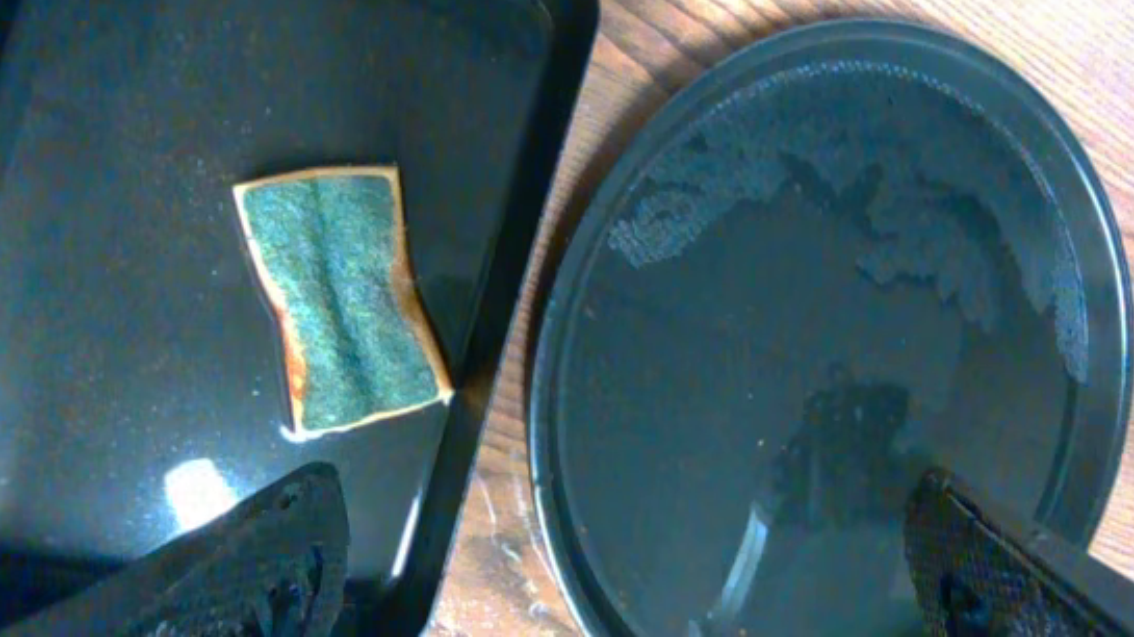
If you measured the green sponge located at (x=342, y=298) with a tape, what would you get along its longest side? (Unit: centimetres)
Approx. 9.3 centimetres
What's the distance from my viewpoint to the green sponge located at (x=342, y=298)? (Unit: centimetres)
Approx. 24.1 centimetres
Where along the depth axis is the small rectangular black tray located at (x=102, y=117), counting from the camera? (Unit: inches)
Approx. 9.0 inches
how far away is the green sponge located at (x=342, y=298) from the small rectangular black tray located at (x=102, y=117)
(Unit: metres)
Approx. 0.101 metres
